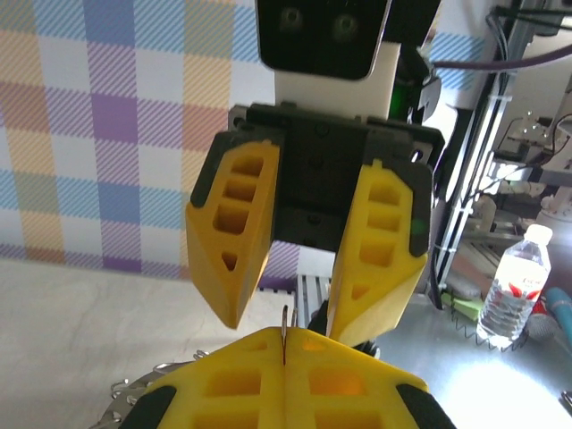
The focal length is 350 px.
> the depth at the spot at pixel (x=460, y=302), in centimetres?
71.6 cm
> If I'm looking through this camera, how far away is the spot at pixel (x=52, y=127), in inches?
27.2 in
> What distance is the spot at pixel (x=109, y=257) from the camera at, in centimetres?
79.4 cm
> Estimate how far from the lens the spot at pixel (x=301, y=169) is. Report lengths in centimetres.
15.8 cm
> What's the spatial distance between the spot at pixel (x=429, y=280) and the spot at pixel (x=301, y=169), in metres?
0.695 m
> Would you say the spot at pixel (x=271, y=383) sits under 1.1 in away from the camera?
Nope
